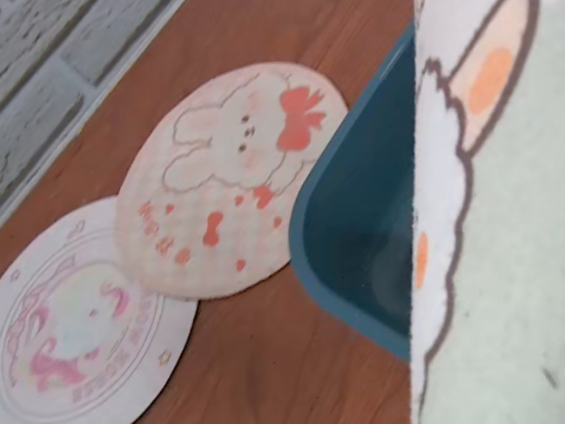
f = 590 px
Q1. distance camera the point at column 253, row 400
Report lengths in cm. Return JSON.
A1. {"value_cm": 33.6}

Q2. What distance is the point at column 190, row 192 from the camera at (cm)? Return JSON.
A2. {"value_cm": 43.4}

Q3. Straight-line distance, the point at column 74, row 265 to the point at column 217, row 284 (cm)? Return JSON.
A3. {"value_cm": 11.7}

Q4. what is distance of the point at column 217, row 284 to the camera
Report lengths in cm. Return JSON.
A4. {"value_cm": 38.4}

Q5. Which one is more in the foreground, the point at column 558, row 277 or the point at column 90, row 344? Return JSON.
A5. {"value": "point at column 558, row 277"}

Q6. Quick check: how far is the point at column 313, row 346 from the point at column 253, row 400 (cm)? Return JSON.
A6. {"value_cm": 4.2}

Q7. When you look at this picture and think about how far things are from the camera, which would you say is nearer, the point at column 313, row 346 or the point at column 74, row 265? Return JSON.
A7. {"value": "point at column 313, row 346"}

